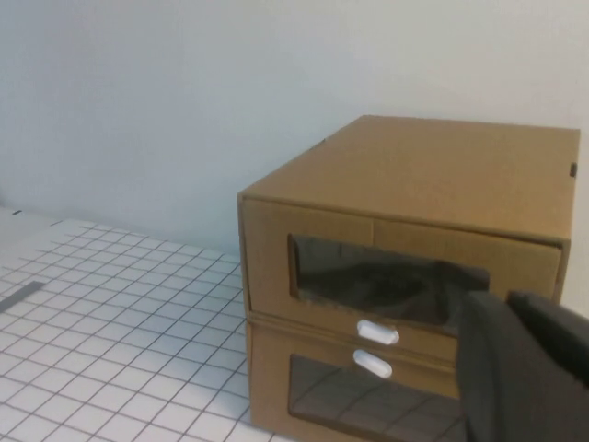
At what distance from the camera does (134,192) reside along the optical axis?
112.7 centimetres

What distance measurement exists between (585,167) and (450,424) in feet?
1.418

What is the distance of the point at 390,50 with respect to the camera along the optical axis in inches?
32.02

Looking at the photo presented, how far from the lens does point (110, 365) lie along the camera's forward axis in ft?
2.461

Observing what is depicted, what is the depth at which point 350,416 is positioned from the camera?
22.04 inches

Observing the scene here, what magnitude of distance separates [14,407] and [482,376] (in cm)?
70.8

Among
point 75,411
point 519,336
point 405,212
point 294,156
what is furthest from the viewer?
point 294,156

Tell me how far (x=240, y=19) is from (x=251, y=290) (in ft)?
1.719

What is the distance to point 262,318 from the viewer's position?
0.558 metres

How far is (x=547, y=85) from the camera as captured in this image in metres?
0.746

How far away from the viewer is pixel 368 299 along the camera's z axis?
0.498 meters

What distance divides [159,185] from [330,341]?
0.659 m

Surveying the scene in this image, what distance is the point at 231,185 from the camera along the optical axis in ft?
3.337

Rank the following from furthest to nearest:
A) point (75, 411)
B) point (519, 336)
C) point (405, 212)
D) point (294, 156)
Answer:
point (294, 156) → point (75, 411) → point (405, 212) → point (519, 336)

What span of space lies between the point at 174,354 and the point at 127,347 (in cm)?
7.1

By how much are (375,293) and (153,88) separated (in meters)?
0.685

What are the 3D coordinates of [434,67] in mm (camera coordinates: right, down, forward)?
(210, -228, 797)

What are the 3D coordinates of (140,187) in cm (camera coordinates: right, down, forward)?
(-29.4, -8.0, 111.6)

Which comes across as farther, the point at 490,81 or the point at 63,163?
the point at 63,163

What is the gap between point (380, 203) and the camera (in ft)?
1.572

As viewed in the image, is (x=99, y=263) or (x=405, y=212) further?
(x=99, y=263)

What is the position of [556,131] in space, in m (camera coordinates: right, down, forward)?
(0.349, -0.125, 0.727)

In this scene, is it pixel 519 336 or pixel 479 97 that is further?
pixel 479 97
